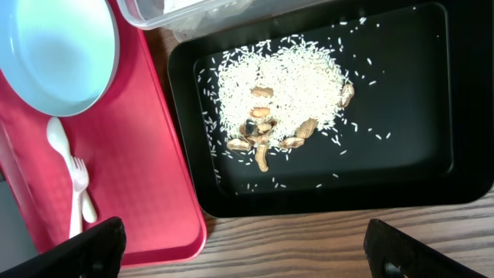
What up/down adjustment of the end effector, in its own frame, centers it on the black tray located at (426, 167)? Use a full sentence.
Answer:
The gripper's vertical error to the black tray located at (426, 167), expressed in its own frame, is 58 mm down.
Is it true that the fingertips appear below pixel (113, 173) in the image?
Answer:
Yes.
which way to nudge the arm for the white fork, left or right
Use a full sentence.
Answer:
Relative to my fingers, the white fork is on my left.
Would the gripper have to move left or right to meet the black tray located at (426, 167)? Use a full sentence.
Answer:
With respect to the fingers, the black tray is located on the right.
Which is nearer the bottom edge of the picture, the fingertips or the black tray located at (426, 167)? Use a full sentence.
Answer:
The fingertips are nearer the bottom of the picture than the black tray located at (426, 167).
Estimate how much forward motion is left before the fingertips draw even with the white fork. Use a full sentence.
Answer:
The forward offset of the white fork from the gripper's fingertips along the gripper's pointing direction is 220 mm.
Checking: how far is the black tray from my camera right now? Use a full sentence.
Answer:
Looking through the camera, the black tray is about 247 mm away.
